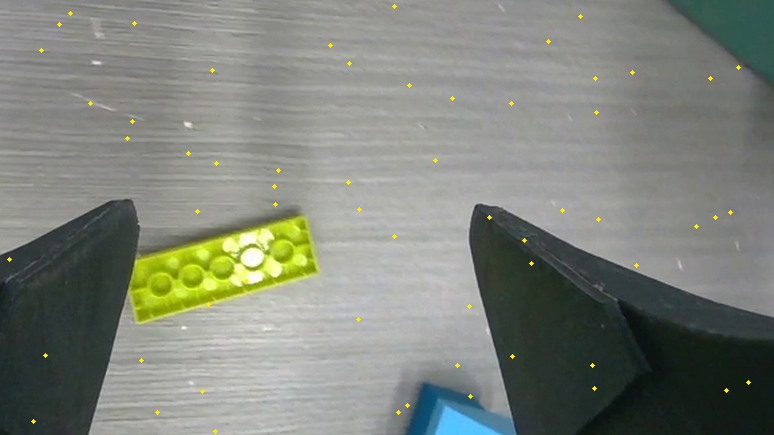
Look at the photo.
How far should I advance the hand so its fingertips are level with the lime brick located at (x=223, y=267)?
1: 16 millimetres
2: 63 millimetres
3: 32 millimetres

2: 63 millimetres

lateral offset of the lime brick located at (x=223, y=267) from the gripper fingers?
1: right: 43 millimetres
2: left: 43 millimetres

2: left: 43 millimetres

